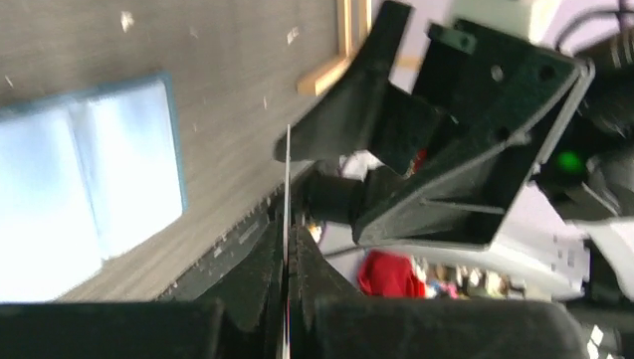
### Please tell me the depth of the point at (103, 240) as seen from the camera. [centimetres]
24.3

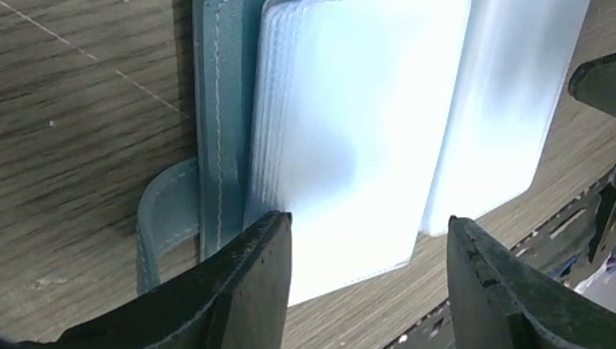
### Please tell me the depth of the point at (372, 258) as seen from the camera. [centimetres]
18.0

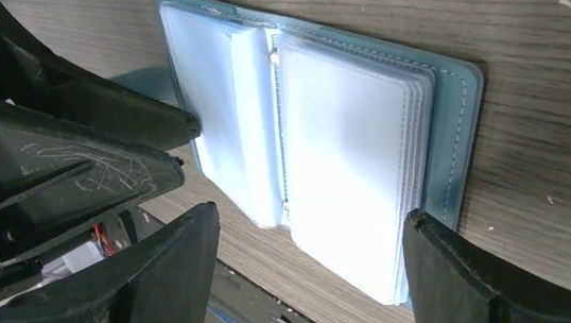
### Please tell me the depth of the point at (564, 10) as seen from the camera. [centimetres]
9.9

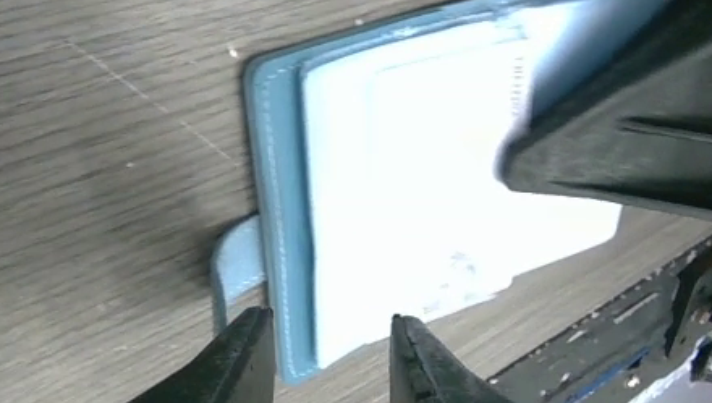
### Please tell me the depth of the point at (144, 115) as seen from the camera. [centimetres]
14.6

